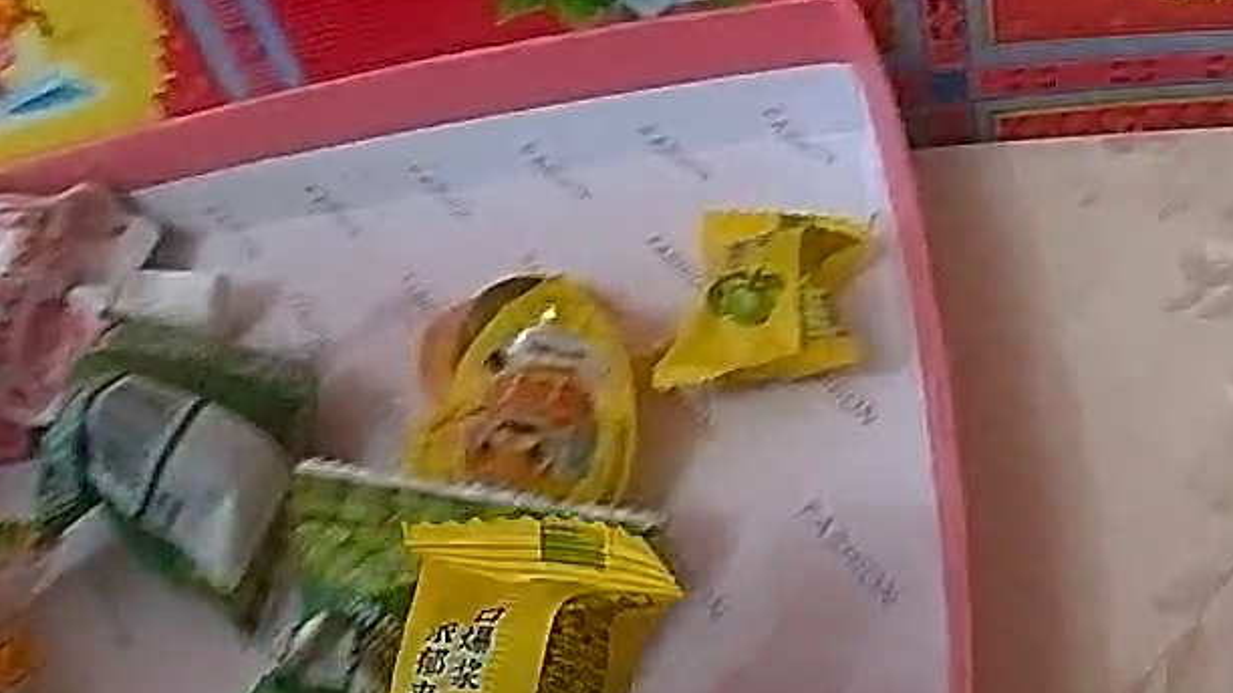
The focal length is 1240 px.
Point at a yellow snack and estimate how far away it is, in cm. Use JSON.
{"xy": [542, 391], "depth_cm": 20.0}
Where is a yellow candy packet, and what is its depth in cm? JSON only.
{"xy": [532, 619], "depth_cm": 11.9}
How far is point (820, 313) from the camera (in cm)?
19.6
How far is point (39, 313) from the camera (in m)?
0.261
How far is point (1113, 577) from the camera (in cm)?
16.6
